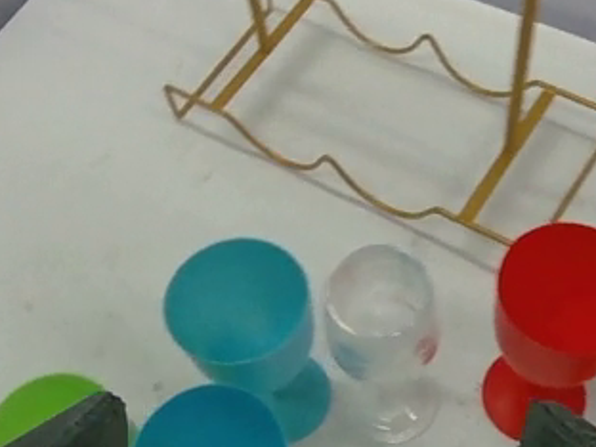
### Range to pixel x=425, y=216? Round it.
about 27 inches

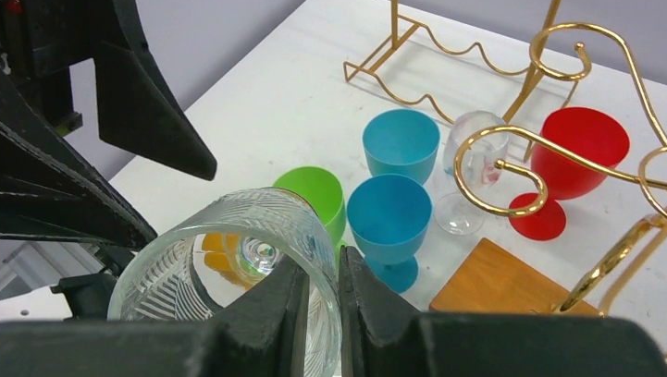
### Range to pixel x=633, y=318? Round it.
about 18 inches

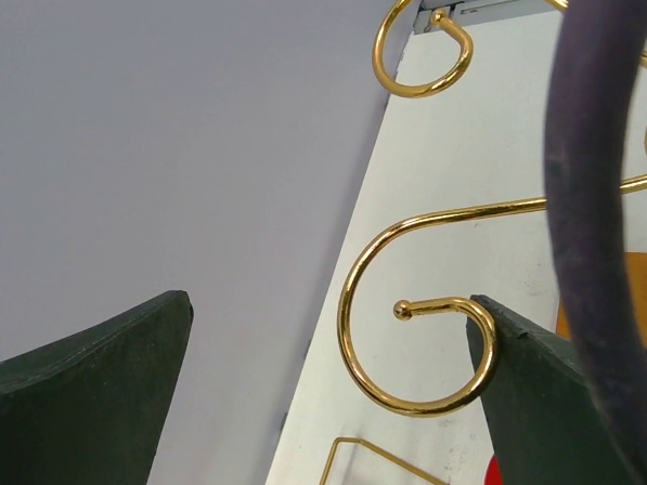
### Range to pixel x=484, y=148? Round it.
about 21 inches

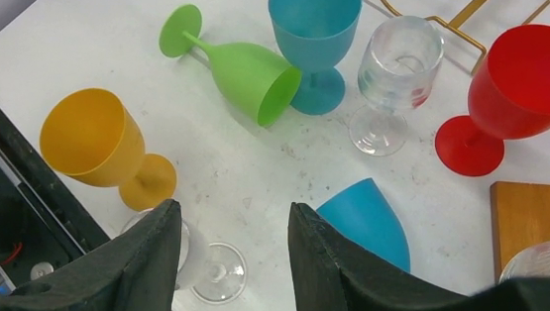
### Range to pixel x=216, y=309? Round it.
about 19 inches

